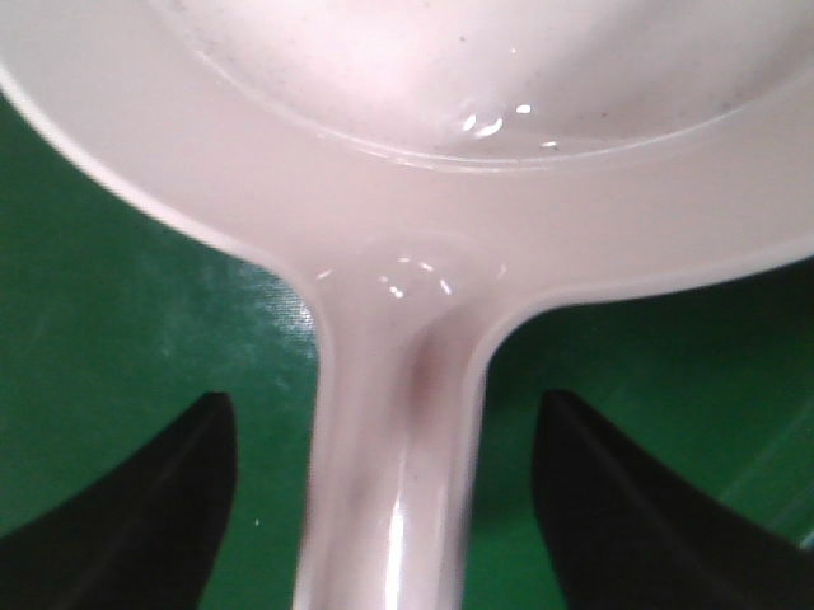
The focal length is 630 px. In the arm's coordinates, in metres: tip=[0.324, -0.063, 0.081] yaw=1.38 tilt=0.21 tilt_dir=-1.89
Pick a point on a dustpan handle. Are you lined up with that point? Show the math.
Dustpan handle: pixel (388, 510)
Spot straight below the gripper: (391, 435)
Offset right in the picture: about 0.002 m
Offset up in the picture: about -0.007 m
Picture right, in the arm's axes = (cos(yaw), sin(yaw)) = (cos(1.38), sin(1.38)) = (0.190, 0.982)
Picture up, in the arm's axes = (-sin(yaw), cos(yaw)) = (-0.982, 0.190)
Move = offset right * picture right + offset up * picture up = 0.002 * (0.190, 0.982) + (-0.007) * (-0.982, 0.190) = (0.007, 0.001) m
New position = tip + move = (0.324, -0.063) + (0.007, 0.001) = (0.331, -0.062) m
Distance to move = sqrt(0.007^2 + 0.001^2) = 0.007 m
Lined up (within 0.02 m)? 0.007 < 0.02, so yes
